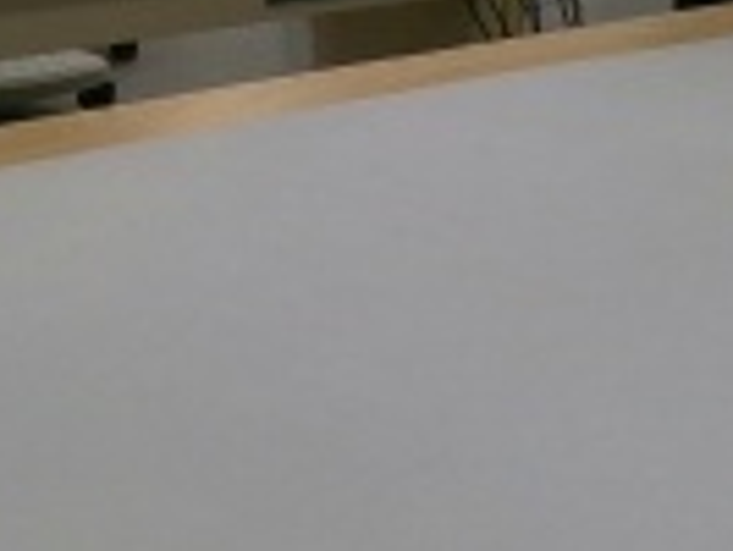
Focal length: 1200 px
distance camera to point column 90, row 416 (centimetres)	28.7
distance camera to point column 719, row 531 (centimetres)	24.8
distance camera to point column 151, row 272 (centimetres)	35.2
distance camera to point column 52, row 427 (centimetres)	28.2
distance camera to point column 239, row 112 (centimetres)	52.8
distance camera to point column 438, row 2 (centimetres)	173.1
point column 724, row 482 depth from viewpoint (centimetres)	26.4
